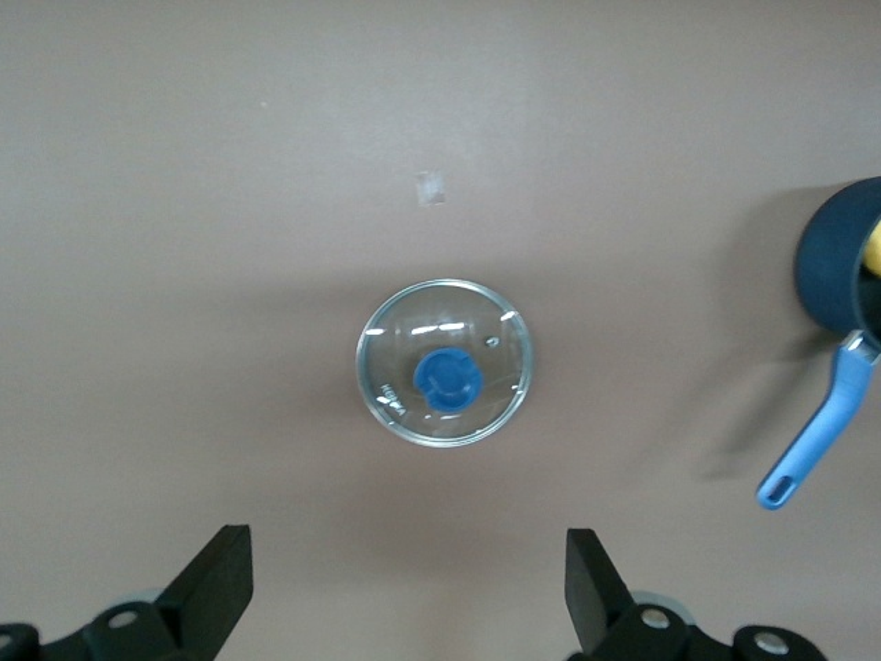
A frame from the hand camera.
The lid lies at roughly 47.9 cm from the camera.
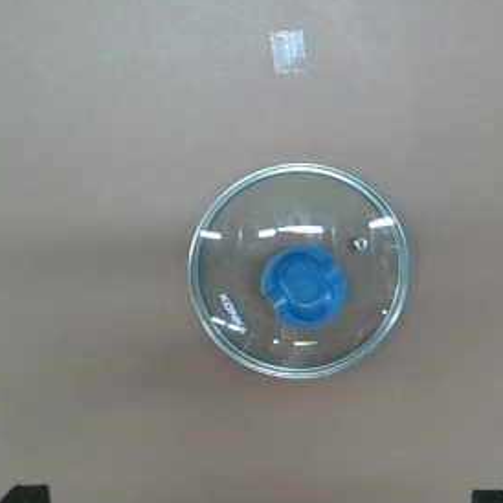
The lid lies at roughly 50.9 cm from the camera.
